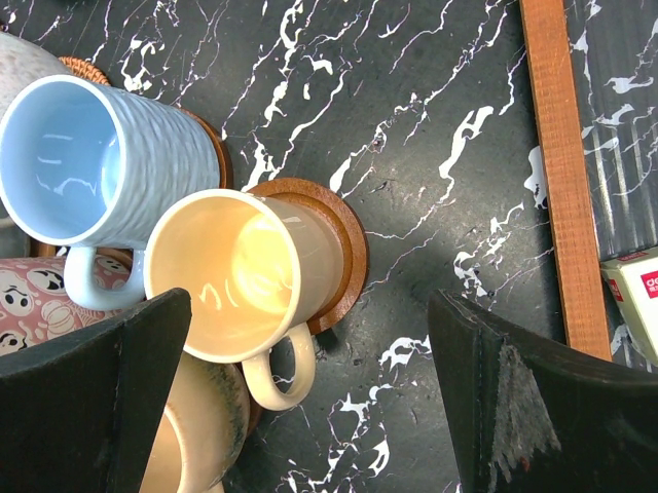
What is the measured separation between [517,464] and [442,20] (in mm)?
262

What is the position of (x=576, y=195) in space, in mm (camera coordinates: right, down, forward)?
(136, -30, 221)

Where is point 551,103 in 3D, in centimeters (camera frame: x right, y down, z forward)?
(12.3, -8.2, 22.3)

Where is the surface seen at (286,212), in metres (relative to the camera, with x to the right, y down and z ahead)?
(-0.021, -0.019, 0.200)

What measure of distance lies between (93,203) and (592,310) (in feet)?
1.013

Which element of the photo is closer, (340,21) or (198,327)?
(198,327)

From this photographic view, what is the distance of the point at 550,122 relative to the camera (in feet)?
0.733

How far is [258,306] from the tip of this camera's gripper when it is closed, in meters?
0.087

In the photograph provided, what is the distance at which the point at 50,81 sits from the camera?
212 mm

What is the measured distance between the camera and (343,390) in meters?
0.283

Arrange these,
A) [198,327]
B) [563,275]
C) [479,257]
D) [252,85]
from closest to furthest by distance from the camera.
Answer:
[198,327], [563,275], [479,257], [252,85]

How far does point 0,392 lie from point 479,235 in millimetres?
247

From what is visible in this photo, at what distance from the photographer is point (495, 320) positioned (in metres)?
0.108

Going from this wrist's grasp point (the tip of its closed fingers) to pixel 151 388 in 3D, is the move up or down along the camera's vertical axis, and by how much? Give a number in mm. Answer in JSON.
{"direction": "down", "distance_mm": 23}

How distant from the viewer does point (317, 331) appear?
27.3 centimetres

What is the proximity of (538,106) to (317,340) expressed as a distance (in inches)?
7.92

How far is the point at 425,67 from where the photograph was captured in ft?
0.857

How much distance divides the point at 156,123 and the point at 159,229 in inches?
2.95

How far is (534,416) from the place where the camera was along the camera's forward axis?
0.076 metres

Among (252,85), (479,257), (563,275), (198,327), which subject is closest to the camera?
(198,327)

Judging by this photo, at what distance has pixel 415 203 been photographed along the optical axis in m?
0.266

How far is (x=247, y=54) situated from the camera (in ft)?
0.951

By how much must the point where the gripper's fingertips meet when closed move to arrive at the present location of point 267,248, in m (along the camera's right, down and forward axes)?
(-0.027, -0.018, 0.079)

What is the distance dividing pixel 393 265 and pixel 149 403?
18.7cm

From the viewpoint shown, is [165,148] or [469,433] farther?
[165,148]

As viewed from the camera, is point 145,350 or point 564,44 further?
point 564,44

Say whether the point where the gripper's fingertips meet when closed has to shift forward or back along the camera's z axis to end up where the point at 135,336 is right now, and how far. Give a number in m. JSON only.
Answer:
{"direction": "back", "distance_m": 0.046}
